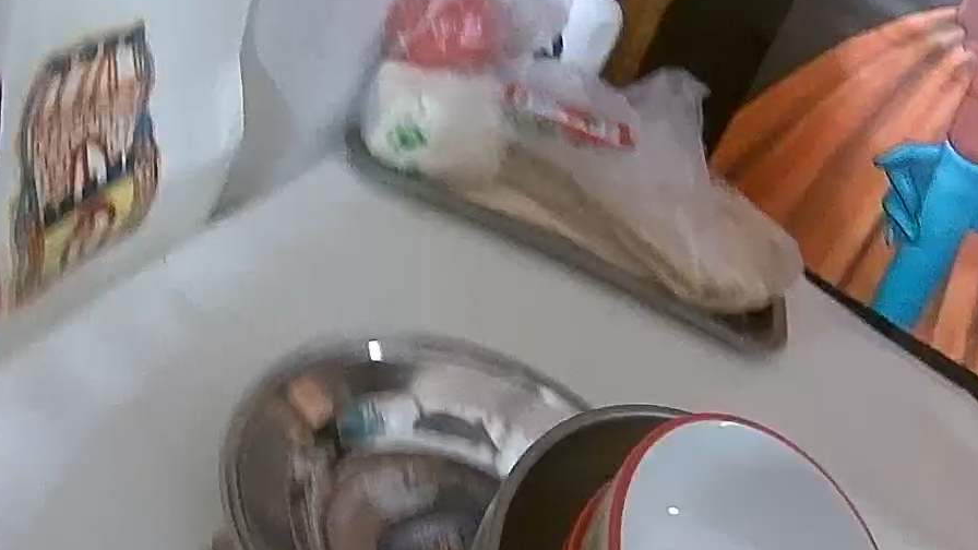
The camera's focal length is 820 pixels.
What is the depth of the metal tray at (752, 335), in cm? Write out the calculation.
Actual size ~ 30.5 cm
Opposite edges: (348, 157), (786, 337)
Size in pixels = sqrt((786 - 348)**2 + (337 - 157)**2) = 474 px
Depth = focal length * actual size / size in pixels = 820 * 30.5 / 474 = 52.8 cm
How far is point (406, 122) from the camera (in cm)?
46.2
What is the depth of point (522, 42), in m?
0.49
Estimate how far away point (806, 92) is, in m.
0.80
